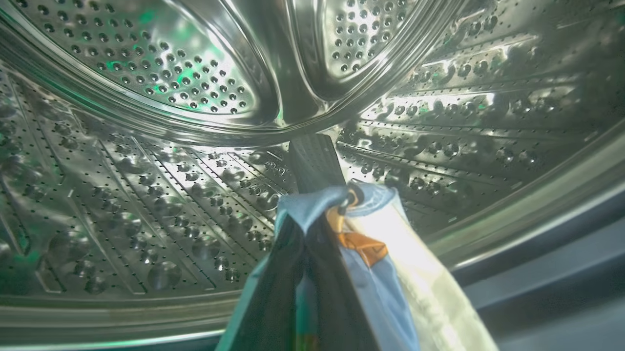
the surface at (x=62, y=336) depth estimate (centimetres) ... 10.9
